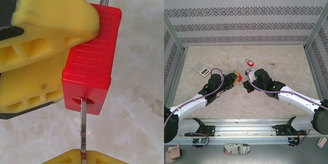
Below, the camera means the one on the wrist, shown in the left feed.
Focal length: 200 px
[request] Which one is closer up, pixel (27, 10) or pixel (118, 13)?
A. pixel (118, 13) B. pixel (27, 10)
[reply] B
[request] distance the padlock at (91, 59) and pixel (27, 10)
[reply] 3.3 centimeters
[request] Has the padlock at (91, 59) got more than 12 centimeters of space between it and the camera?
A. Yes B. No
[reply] B
